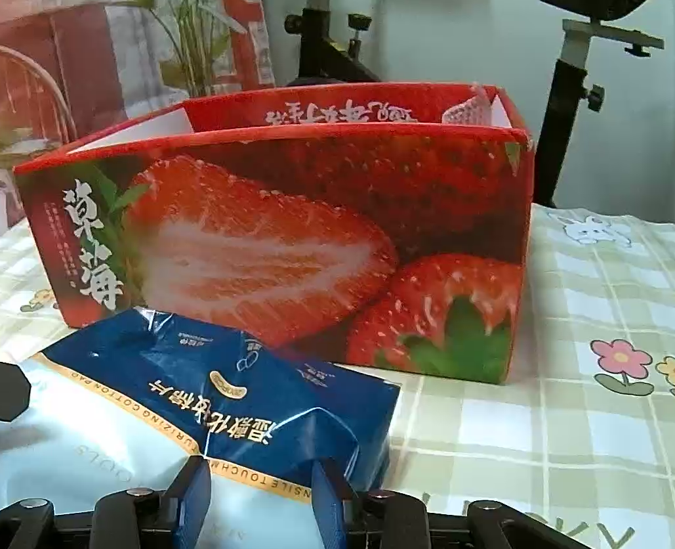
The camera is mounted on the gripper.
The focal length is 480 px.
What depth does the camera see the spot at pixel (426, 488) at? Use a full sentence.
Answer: Along the camera's viewing axis, the spot at pixel (426, 488) is 189 mm out.
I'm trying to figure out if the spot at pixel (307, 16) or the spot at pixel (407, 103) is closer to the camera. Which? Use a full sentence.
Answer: Between the spot at pixel (307, 16) and the spot at pixel (407, 103), the one more in the foreground is the spot at pixel (407, 103).
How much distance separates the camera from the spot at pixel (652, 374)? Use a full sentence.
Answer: From where the picture was taken, the spot at pixel (652, 374) is about 240 mm away.
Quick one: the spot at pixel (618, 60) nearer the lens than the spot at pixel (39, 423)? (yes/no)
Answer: No
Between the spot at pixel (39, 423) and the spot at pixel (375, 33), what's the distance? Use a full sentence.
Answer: The spot at pixel (375, 33) lies at a distance from the spot at pixel (39, 423) of about 1387 mm.
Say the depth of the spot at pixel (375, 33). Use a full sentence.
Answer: The distance from the camera to the spot at pixel (375, 33) is 1284 mm.
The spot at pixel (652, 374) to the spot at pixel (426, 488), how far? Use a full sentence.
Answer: The spot at pixel (426, 488) lies at a distance from the spot at pixel (652, 374) of about 161 mm.
